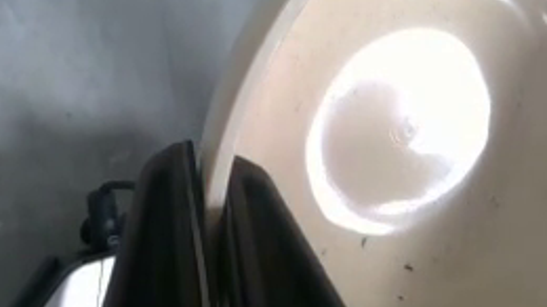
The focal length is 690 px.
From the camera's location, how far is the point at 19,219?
690 mm

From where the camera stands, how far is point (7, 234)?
684mm

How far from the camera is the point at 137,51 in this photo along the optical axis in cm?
76.9

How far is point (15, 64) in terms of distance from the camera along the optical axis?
697mm

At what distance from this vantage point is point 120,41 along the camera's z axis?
2.490 feet

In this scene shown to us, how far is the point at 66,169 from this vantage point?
28.43 inches

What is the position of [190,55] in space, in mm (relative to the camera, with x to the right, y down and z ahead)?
(-100, -114, 803)

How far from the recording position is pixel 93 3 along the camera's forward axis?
742 mm

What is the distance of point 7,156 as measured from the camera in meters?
0.687

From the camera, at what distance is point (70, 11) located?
2.388 feet
